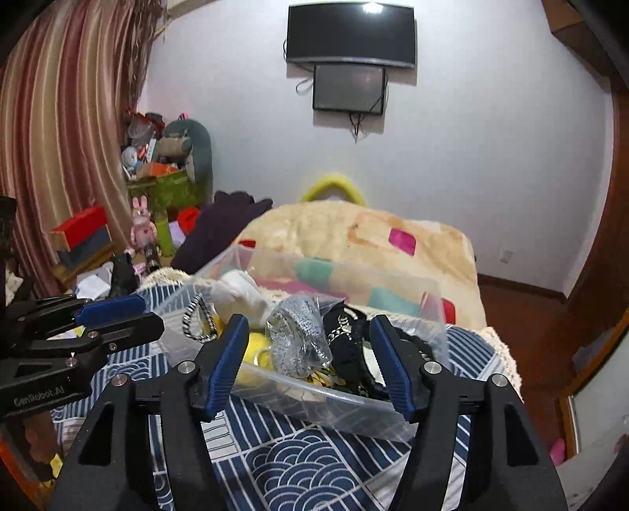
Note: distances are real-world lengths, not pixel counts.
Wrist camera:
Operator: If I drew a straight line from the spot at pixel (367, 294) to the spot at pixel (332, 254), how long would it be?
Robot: Around 32.8 centimeters.
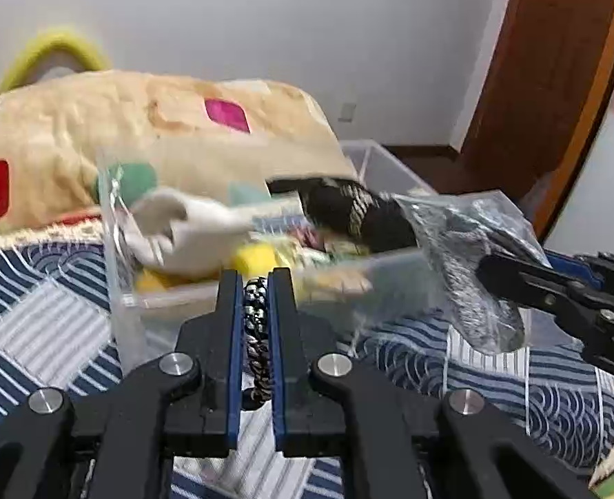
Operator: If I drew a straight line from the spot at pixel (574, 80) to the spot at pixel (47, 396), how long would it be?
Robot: Around 223.6 centimeters.
